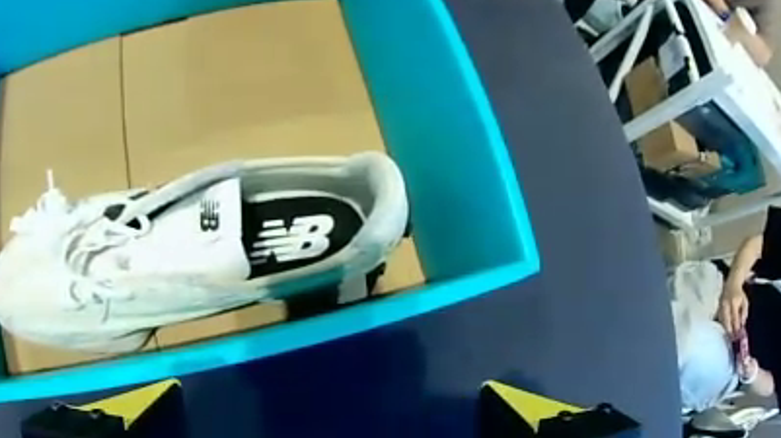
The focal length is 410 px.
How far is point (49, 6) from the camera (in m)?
0.239
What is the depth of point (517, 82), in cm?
37.8
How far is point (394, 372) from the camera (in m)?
0.303
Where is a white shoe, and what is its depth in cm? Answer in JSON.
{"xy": [199, 250], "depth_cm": 19.2}
